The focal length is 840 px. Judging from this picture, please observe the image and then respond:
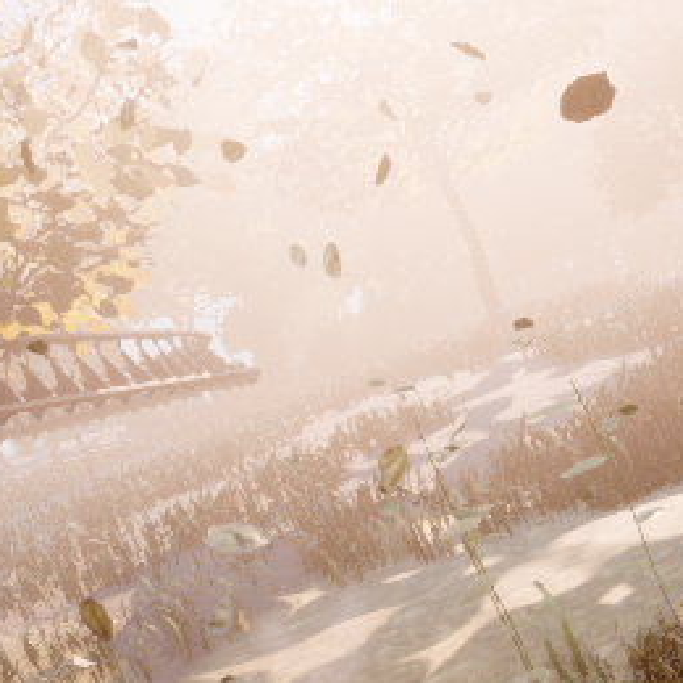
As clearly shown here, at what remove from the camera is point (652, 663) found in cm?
649

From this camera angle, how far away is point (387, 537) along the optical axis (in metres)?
17.5

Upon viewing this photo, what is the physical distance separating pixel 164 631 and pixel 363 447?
39.7 ft

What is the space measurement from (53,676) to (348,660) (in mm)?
8877

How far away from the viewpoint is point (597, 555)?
37.6 feet

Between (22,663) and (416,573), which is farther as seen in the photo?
(22,663)

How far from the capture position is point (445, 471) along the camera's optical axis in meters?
22.6

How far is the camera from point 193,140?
16452mm

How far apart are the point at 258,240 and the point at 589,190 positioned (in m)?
28.2

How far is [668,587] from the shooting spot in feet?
28.9

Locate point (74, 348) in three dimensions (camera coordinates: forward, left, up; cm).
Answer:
(2181, 694, -31)

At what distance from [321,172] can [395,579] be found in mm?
35332

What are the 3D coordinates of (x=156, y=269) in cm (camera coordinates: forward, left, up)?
(7271, 1585, 560)

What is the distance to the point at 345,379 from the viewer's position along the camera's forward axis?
4999 cm

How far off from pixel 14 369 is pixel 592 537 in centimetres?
4422

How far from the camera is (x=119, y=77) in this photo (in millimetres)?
16557

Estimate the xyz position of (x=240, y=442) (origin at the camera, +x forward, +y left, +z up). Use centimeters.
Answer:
(4053, 497, -516)

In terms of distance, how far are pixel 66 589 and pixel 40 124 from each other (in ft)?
42.9

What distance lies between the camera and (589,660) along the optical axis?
766 centimetres
